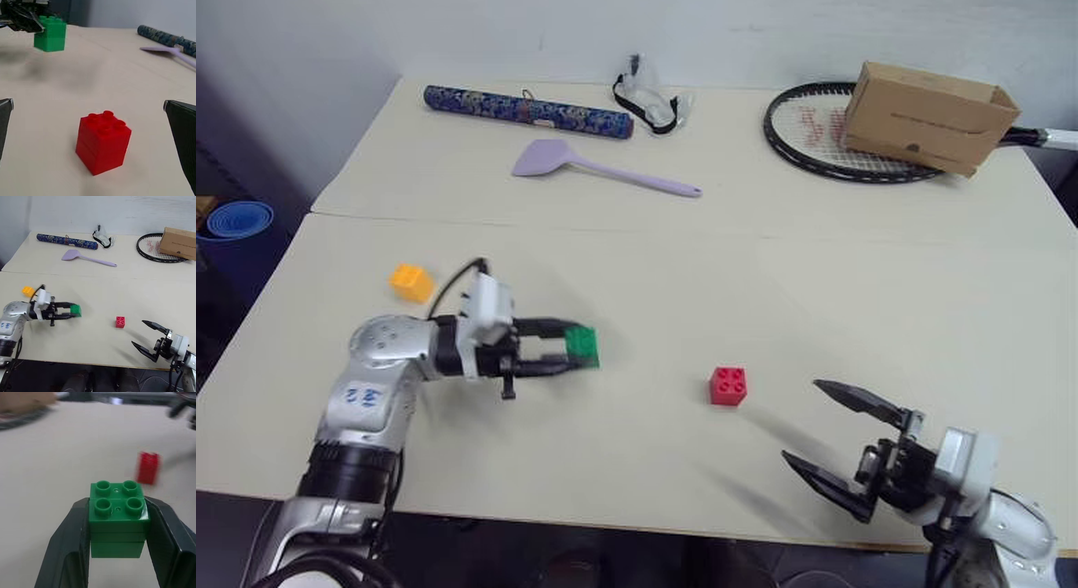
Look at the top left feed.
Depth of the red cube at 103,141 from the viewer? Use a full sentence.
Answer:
Looking through the camera, the red cube at 103,141 is about 16.6 centimeters away.
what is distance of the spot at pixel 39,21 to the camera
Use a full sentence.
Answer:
Relative to the camera, the spot at pixel 39,21 sits at a depth of 29.6 centimeters.
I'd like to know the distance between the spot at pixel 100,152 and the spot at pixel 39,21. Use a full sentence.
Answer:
The estimated distance from the spot at pixel 39,21 to the spot at pixel 100,152 is 21.2 centimeters.
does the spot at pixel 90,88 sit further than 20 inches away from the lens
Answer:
no
